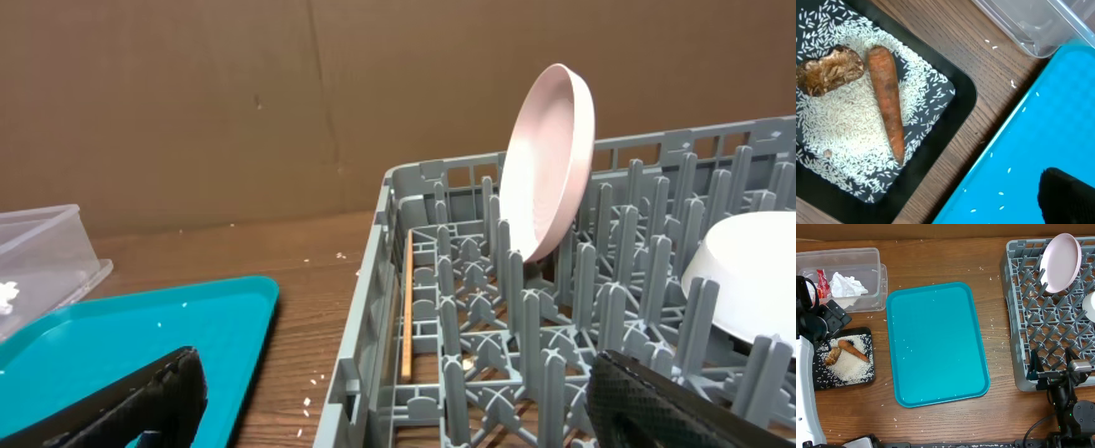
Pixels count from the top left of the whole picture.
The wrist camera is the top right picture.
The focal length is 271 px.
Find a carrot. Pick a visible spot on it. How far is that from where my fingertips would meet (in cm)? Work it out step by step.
Where the fingertips would meet: at (908, 178), depth ≈ 9.5 cm
Carrot: at (886, 99), depth ≈ 26.7 cm
Ahead = object depth - fingertip depth = 26.7 - 9.5 = 17.2 cm
Right of the fingertips ≈ -2.4 cm
Down from the fingertips ≈ -1.8 cm
Total distance = √(ahead² + right² + down²) = √(17.2² + (-2.4)² + (-1.8)²) = 17.5 cm
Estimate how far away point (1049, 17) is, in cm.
30.7
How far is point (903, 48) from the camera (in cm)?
28.8
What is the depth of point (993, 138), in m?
0.31
